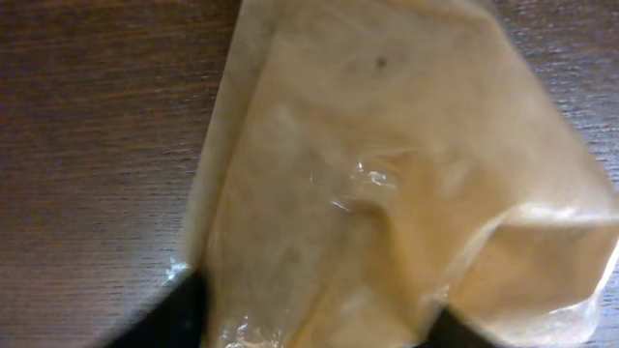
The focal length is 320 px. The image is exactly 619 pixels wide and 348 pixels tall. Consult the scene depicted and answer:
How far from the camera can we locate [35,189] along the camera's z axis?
0.308ft

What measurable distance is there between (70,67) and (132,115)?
0.018m

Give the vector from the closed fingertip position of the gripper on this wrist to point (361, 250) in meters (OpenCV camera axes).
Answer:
(0.017, -0.010, 0.002)

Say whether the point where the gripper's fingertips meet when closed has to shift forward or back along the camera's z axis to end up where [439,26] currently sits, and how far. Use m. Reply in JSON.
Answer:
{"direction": "back", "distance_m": 0.017}

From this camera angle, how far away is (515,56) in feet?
0.263

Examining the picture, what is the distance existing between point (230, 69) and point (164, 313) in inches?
2.34

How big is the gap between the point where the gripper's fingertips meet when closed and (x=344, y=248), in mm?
16

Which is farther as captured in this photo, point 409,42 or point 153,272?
point 153,272

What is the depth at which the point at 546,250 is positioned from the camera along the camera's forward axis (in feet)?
0.347

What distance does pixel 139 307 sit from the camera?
0.376 feet

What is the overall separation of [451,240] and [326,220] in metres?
0.042

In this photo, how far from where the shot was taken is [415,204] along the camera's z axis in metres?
0.096

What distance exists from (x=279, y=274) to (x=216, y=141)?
0.146 ft

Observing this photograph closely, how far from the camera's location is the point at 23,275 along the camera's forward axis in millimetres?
108

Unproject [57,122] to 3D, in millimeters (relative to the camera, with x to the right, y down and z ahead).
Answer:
(-70, -14, 85)

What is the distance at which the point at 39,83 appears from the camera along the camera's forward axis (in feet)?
0.266

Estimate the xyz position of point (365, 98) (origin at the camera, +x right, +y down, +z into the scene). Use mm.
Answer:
(15, -20, 84)

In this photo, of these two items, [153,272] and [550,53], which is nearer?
[550,53]

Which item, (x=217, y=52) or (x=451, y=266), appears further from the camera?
(x=451, y=266)

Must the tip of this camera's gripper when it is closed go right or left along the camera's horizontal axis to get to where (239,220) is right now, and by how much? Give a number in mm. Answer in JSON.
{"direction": "left", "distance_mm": 20}

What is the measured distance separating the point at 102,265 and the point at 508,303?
145 millimetres

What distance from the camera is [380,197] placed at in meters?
0.094

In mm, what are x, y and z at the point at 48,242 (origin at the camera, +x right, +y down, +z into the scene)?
(-86, 22, 102)

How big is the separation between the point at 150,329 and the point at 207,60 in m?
0.062

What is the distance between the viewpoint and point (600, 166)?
9.4 cm
